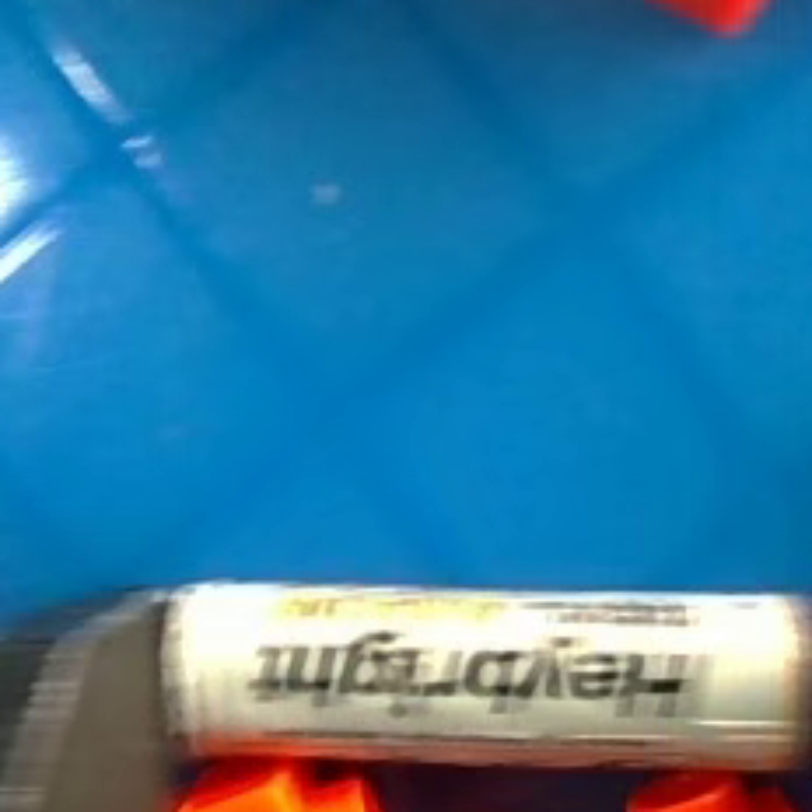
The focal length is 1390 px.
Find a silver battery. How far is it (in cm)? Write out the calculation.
Pixel: (274, 666)
Opposite edges: (491, 760), (495, 592)
Apparent span = √((495 - 491)² + (760 - 592)²) = 168 px
Real span ≈ 1.3 cm
Depth = focal length · real span / apparent span = 1390 · 1.3 / 168 = 10.8 cm
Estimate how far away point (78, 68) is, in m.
0.11
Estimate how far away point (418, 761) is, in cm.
10.5
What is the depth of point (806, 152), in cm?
10.7
